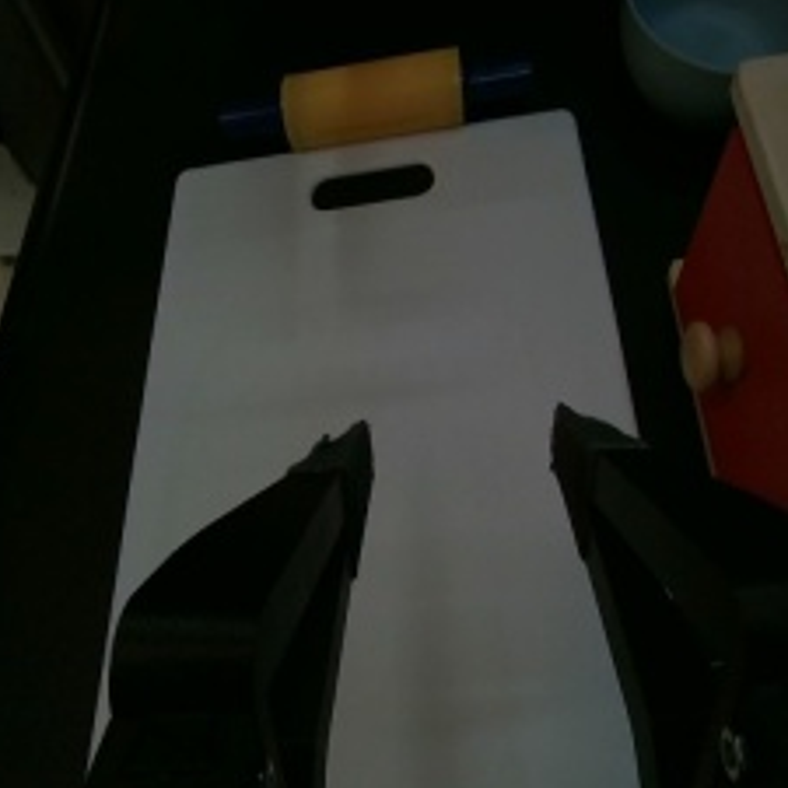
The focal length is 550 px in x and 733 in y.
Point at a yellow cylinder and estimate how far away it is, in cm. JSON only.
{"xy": [404, 92], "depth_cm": 33.1}
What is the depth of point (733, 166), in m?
0.22
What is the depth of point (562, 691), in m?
0.23
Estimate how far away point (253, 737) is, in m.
0.07
